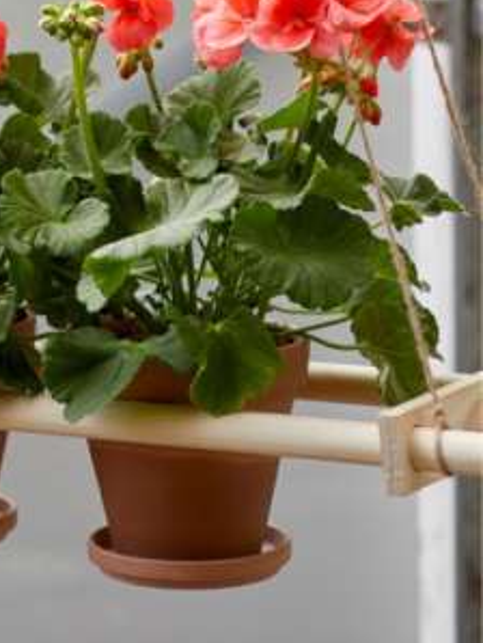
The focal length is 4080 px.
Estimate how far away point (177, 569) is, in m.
2.377
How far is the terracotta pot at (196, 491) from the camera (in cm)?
237.3
